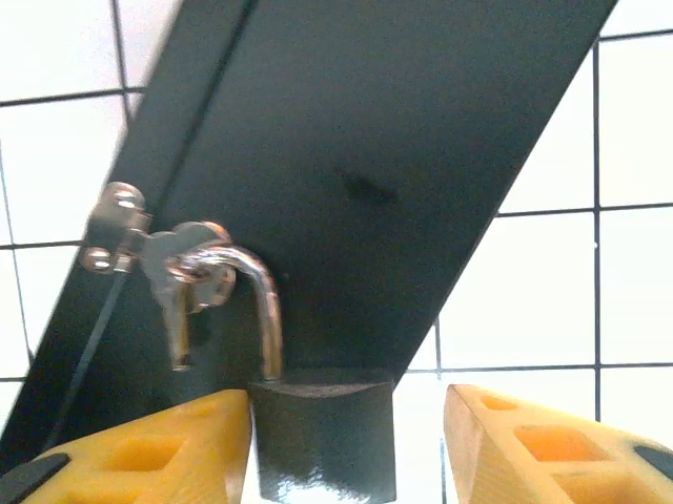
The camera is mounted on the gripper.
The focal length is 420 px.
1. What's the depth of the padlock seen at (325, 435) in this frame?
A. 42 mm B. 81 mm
B.
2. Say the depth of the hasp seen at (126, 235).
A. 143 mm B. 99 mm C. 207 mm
B.
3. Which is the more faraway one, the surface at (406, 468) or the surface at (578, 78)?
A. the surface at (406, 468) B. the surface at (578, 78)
A.
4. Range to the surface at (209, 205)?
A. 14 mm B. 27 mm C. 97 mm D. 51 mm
C.
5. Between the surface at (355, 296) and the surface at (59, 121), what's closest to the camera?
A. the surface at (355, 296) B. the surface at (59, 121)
A.
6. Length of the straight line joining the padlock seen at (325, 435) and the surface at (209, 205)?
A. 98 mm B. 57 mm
B.
